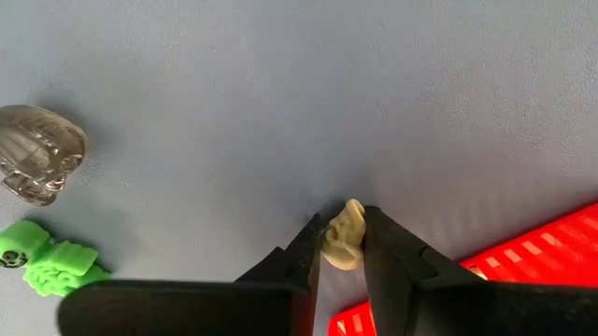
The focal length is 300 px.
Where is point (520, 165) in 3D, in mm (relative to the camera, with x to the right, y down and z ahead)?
(77, -2, 105)

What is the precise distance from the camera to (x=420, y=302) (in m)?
0.055

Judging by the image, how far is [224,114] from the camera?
0.085 meters

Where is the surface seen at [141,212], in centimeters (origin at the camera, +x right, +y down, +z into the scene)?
(-5.2, 1.3, 9.8)

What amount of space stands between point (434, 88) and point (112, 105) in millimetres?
90

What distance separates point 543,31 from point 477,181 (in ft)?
0.159

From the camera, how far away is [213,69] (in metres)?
0.079

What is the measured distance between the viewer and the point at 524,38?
0.274ft

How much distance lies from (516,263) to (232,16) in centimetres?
12.1

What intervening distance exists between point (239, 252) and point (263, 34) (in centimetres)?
7.4

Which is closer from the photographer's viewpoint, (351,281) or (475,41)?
(475,41)

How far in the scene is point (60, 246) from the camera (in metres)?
0.096

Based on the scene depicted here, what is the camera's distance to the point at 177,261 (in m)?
0.110

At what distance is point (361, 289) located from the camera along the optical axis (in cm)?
12.6

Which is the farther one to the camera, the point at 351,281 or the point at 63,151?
the point at 351,281

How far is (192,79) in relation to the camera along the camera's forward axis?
0.262ft

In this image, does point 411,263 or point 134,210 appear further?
point 134,210

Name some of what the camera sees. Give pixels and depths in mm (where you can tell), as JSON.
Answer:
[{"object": "red slatted tray", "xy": [523, 261], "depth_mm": 105}, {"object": "grey desk", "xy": [281, 93], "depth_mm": 84}, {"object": "small beige skull-shaped trinket", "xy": [343, 237], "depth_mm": 97}, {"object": "bright green moulded trinket", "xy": [51, 261], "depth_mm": 92}, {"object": "clear grey skull trinket", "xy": [37, 154]}]
